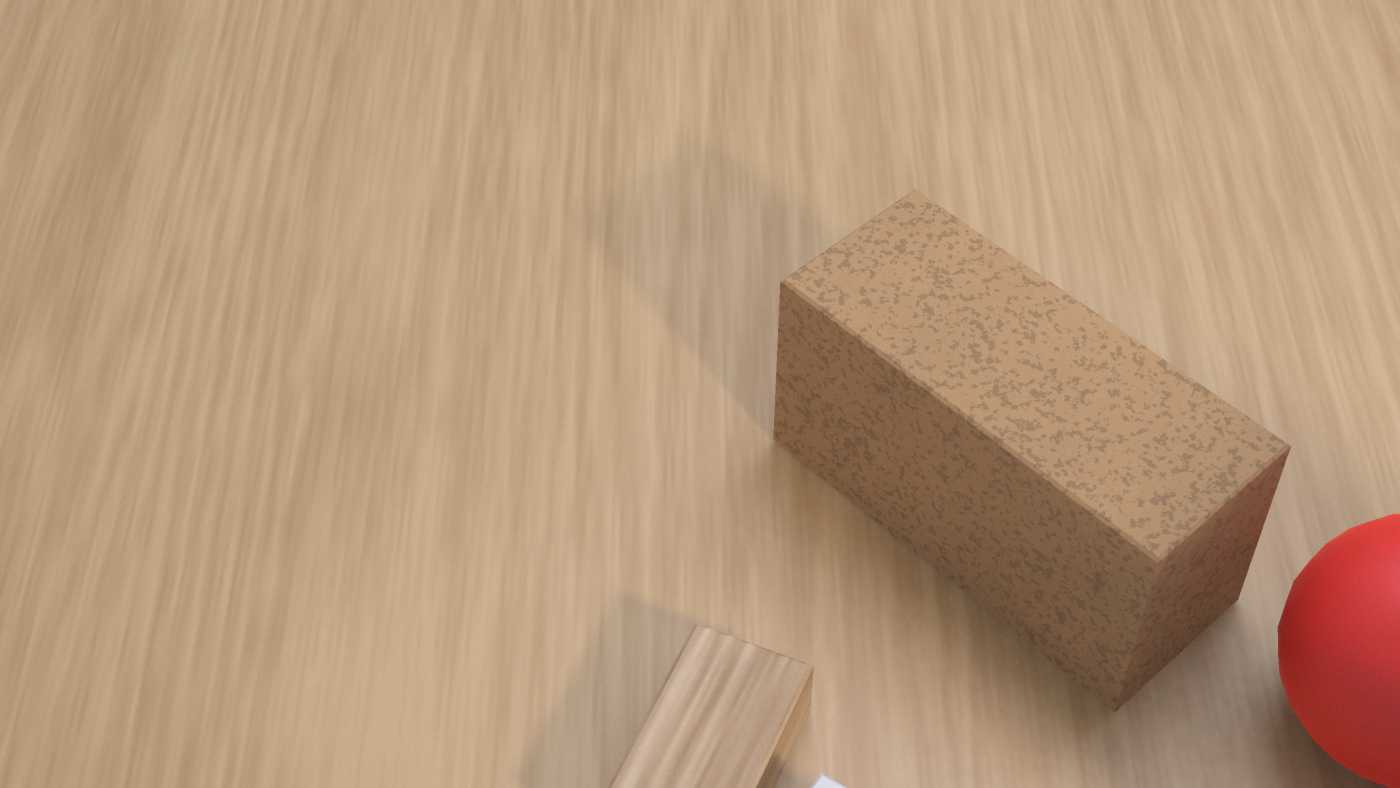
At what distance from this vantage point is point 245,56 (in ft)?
2.055

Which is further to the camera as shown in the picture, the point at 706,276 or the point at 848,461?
the point at 706,276

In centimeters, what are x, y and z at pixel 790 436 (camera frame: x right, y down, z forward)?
(2.3, 1.1, 51.6)

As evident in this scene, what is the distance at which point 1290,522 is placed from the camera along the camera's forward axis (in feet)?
1.664

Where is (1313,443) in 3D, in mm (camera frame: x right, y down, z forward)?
(159, 13, 524)

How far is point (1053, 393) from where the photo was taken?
1.496 ft

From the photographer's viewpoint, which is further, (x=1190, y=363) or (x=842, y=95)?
(x=842, y=95)

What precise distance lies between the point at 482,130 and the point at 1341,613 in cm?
29.4

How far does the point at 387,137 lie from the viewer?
602 mm

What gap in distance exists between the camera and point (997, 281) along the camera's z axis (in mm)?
479

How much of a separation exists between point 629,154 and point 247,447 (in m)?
0.148

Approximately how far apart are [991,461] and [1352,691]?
0.090 m

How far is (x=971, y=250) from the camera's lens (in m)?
0.486

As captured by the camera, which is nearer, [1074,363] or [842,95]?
[1074,363]

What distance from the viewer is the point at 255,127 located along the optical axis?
1.984ft

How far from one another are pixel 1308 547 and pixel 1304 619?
0.219 feet

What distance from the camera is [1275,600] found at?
491 millimetres
